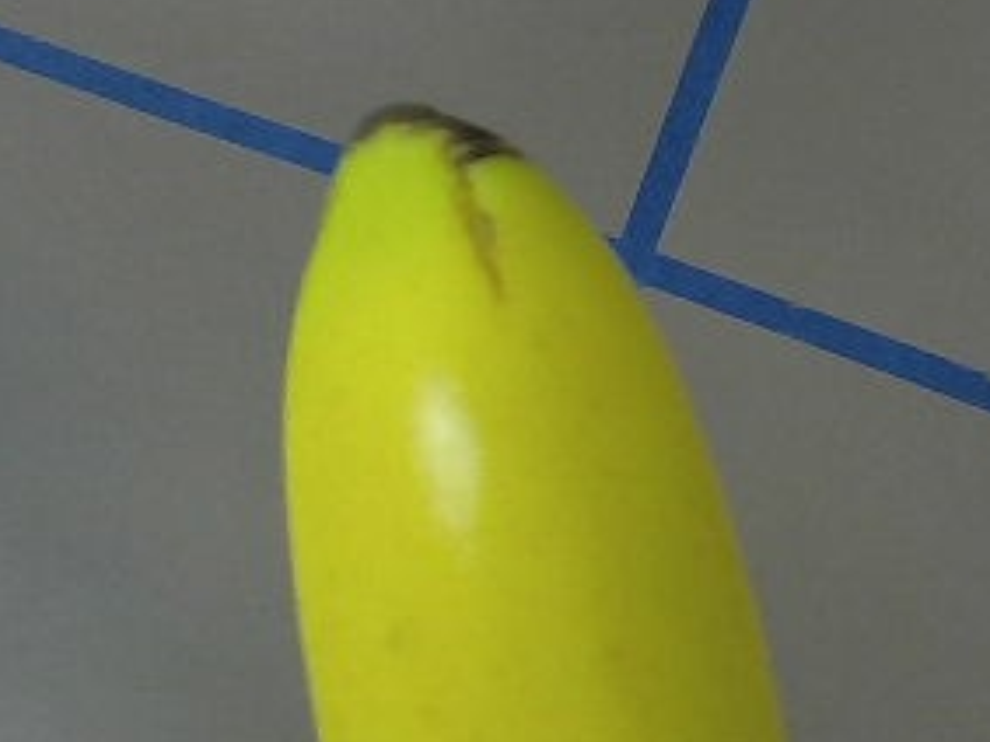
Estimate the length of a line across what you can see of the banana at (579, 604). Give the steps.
Real span ≈ 3.8 cm
Opposite edges: (306, 650), (741, 578)
Apparent span = sqrt((741 - 306)^2 + (650 - 578)^2) = 441 px
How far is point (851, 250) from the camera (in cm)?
43.0
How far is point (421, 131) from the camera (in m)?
0.153
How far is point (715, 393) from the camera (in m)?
0.451
